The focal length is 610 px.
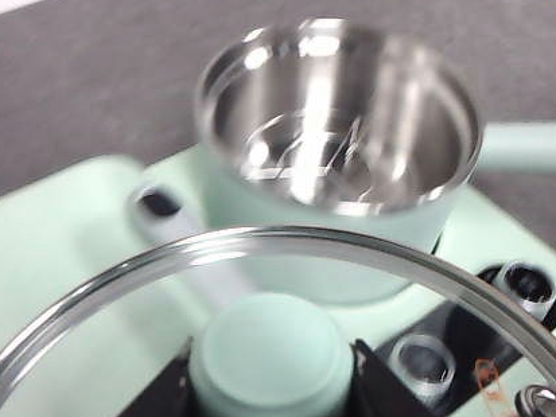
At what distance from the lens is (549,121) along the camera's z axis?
557mm

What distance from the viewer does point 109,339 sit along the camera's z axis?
312 millimetres

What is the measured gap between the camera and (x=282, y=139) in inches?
15.83

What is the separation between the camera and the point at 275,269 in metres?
0.306

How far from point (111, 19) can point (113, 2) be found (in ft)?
0.102

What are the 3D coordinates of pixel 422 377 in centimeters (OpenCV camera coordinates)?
(7.3, 8.5, 30.8)

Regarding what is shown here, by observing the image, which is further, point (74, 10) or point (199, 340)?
point (74, 10)

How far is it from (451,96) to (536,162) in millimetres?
63

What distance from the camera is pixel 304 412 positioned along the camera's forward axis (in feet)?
0.326

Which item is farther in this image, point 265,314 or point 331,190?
point 331,190

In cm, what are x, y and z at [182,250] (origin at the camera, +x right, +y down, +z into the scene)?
(-2.8, 1.3, 18.1)

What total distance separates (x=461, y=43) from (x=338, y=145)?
289 mm

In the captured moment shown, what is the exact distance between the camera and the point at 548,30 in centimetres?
65.0

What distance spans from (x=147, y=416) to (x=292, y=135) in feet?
1.066

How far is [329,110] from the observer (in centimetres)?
40.5

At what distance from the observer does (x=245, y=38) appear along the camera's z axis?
14.25 inches

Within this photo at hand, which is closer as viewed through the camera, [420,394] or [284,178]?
[420,394]

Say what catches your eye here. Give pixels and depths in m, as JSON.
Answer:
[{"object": "grey desk", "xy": [34, 84], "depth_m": 0.545}, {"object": "uncovered mint-green cylindrical steamer pot", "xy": [337, 117], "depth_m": 0.406}]
